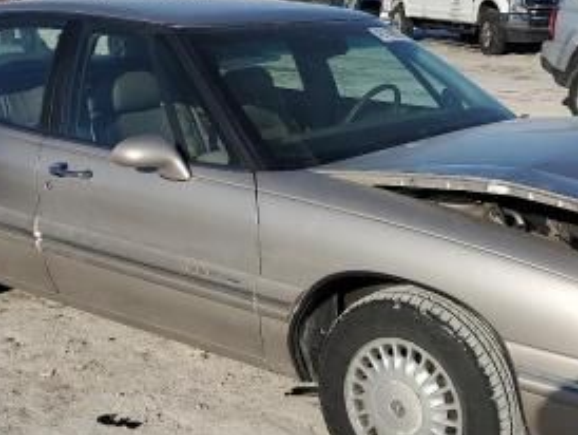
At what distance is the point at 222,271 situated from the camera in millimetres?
3458

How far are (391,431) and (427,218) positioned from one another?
0.70 metres

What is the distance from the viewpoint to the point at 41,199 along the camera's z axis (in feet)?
13.2

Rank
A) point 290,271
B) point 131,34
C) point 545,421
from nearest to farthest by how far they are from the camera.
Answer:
point 545,421 < point 290,271 < point 131,34

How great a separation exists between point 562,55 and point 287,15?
695cm

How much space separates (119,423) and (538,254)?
183cm

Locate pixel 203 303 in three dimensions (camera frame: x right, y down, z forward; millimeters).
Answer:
(-308, 311, 3554)

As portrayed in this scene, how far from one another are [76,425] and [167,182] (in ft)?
3.38

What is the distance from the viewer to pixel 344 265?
313 centimetres

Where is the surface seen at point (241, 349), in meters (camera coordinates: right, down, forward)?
(-0.17, 0.48, 3.56)

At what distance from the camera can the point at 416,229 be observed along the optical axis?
3005mm

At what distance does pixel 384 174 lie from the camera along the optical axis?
320 centimetres

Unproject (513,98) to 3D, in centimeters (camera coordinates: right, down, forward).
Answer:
(294, -156, 1257)

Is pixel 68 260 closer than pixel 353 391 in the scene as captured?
No

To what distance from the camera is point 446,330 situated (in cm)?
289

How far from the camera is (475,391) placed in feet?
9.46

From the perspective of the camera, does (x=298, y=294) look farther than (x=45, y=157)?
No

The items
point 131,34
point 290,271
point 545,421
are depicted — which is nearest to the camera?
point 545,421

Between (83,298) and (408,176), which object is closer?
(408,176)

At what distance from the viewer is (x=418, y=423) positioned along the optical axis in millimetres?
3055

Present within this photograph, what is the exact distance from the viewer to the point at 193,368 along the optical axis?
4.26 meters

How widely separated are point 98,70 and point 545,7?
15.3m

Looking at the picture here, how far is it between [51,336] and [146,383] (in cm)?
73
